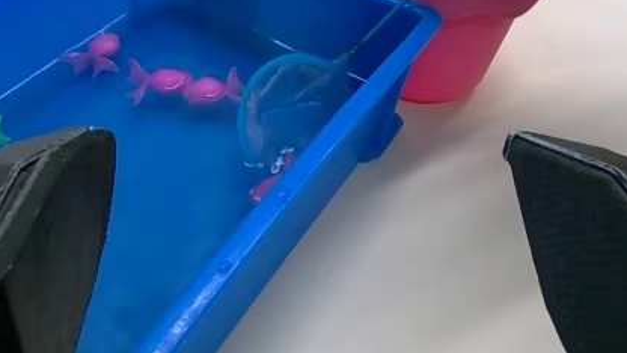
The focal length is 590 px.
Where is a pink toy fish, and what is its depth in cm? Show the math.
Position in the image: (98, 52)
Opposite edges: (74, 71), (119, 47)
Apparent size = sqrt((119 - 74)^2 + (71 - 47)^2) = 51 px
Actual size: about 3.0 cm
Depth = focal length * actual size / apparent size = 590 * 3.0 / 51 = 34.7 cm
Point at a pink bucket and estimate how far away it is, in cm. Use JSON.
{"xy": [477, 6], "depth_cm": 29.4}
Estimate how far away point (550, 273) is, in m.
0.09
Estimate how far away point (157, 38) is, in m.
0.38
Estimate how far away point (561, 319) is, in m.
0.09
